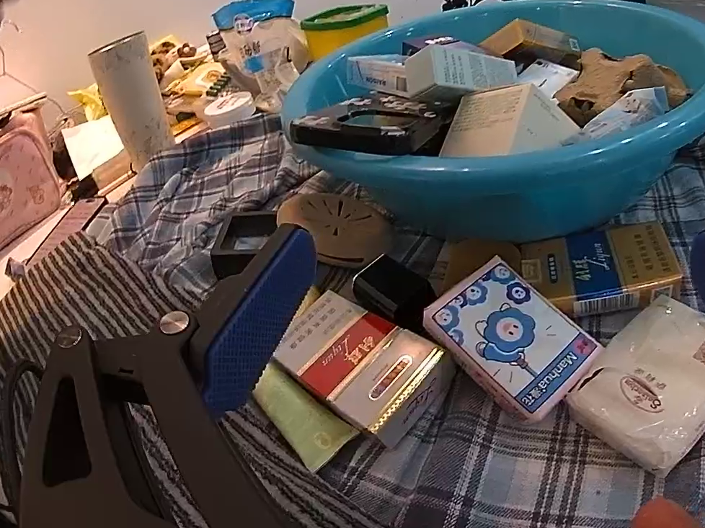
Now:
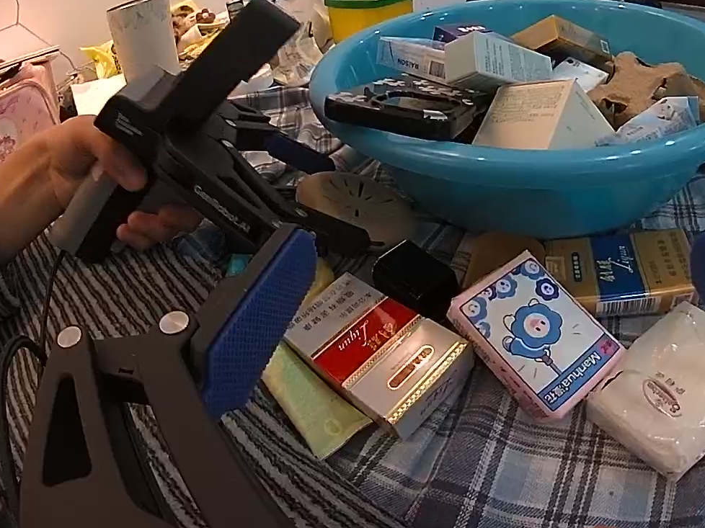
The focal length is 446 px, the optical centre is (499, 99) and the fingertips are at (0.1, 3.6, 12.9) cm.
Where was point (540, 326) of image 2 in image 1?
[512, 330]
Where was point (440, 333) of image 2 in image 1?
[418, 342]
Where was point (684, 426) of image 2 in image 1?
[666, 420]
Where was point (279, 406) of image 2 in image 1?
[271, 422]
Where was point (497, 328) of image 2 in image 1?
[469, 335]
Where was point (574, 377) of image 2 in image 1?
[551, 378]
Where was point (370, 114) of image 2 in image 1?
[332, 135]
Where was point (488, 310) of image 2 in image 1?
[460, 317]
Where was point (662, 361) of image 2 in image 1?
[640, 357]
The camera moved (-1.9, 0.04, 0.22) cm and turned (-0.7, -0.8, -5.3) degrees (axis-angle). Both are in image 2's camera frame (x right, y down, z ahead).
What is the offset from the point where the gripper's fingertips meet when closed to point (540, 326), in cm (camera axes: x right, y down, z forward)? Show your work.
In image 1: (512, 330)
Lens distortion: too large to triangulate
Estimated depth ≈ 17.9 cm
Right of the camera ≈ 1.8 cm
Down from the camera ≈ 10.1 cm
Offset = (right, down, depth) - fingertips = (1.8, 10.1, 17.9) - (0.1, 3.6, 12.9) = (1.7, 6.5, 5.0) cm
Would the fingertips close on that exact spot? no
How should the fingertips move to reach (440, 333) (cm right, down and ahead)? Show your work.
In image 1: (418, 342)
Lens distortion: too large to triangulate
Estimated depth ≈ 18.5 cm
Right of the camera ≈ -2.7 cm
Down from the camera ≈ 10.9 cm
Offset = (right, down, depth) - fingertips = (-2.7, 10.9, 18.5) - (0.1, 3.6, 12.9) = (-2.8, 7.3, 5.6) cm
Would the fingertips close on that exact spot? no
